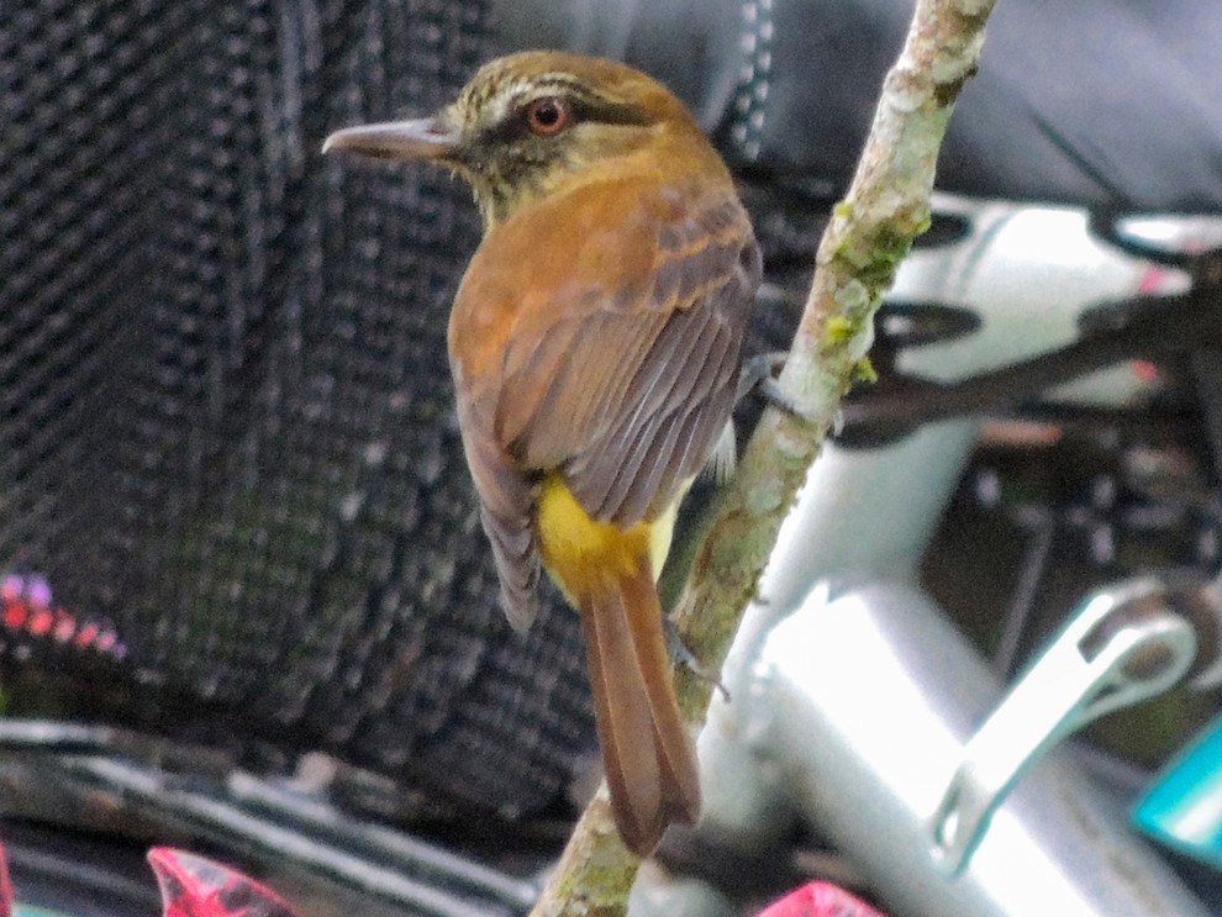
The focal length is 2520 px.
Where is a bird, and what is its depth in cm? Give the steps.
Pixel: (591, 364)
Edge pixels: (556, 56), (644, 850)
Span in the image = sqrt((644 - 556)**2 + (850 - 56)**2) = 799 px
Actual span ~ 15.0 cm
Depth = focal length * actual span / span in the image = 2520 * 15.0 / 799 = 47.3 cm
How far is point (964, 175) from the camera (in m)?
0.630
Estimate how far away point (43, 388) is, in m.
0.672
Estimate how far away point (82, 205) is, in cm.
65.4
